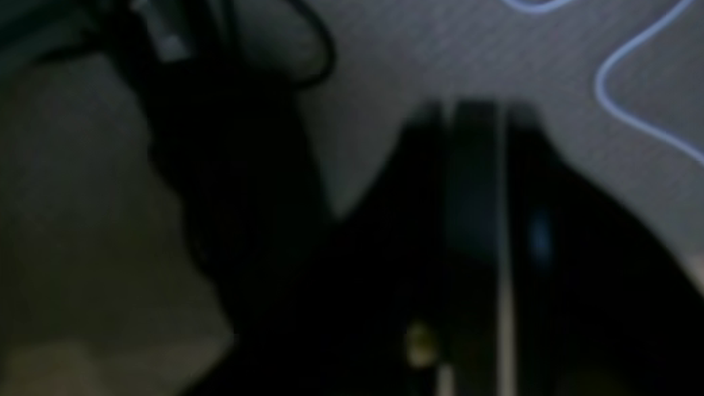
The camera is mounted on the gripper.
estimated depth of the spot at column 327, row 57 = 66 cm
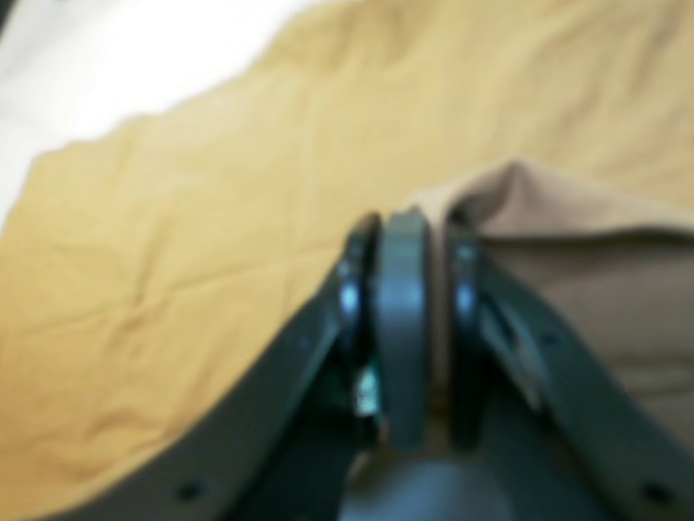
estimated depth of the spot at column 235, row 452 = 6 cm
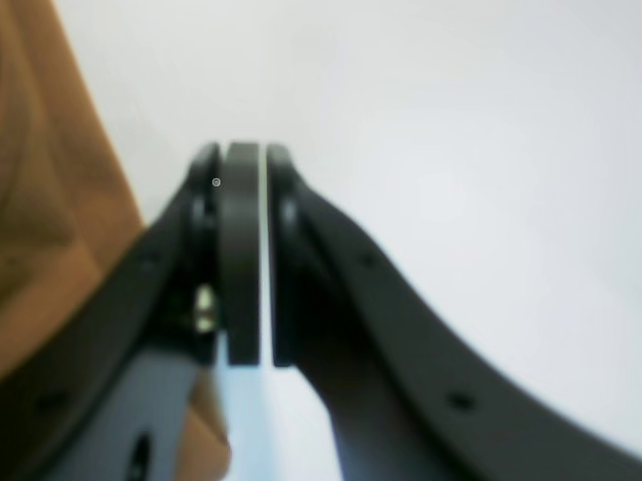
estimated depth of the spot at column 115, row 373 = 6 cm
